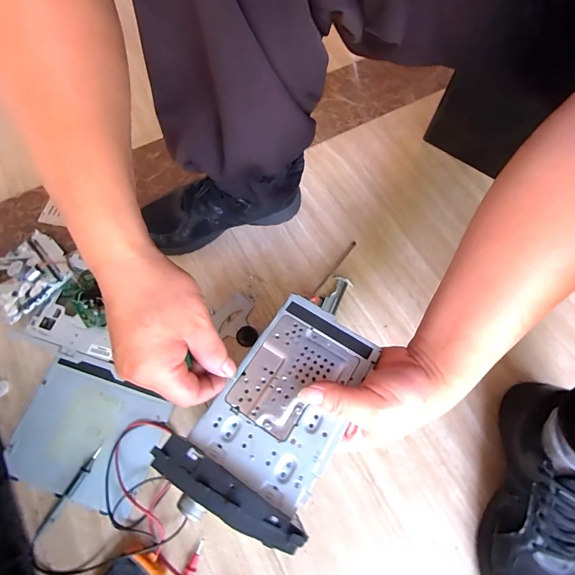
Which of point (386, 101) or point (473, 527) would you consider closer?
point (473, 527)

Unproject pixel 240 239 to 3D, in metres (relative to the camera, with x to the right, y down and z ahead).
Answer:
(-0.075, -0.076, 0.552)

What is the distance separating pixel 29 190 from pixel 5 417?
37.4 cm

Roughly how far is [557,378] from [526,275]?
33.5 cm

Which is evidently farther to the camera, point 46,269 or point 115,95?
point 46,269

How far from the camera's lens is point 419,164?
64.1cm

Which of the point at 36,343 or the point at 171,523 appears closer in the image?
the point at 171,523

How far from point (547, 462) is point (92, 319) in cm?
55.2

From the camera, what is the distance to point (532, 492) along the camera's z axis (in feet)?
1.199

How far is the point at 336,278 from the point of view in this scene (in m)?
0.522

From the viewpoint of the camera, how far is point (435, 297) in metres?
0.301

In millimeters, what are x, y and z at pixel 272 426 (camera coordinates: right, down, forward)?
(-12, 110, 274)

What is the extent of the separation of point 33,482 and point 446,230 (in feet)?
2.242

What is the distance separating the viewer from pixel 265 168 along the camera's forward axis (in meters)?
0.358

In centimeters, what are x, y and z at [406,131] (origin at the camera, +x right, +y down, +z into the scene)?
(22.9, -30.0, 66.5)

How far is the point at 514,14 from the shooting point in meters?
0.282

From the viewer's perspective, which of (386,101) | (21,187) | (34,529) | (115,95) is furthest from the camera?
(386,101)

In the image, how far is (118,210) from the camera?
23.1 cm

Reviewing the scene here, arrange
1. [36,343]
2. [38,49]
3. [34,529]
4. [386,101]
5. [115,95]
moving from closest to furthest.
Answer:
[38,49] → [115,95] → [34,529] → [36,343] → [386,101]

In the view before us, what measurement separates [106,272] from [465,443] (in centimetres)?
46.5

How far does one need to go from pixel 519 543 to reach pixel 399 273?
347 millimetres

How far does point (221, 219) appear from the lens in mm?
504

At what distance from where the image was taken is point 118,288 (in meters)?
0.232
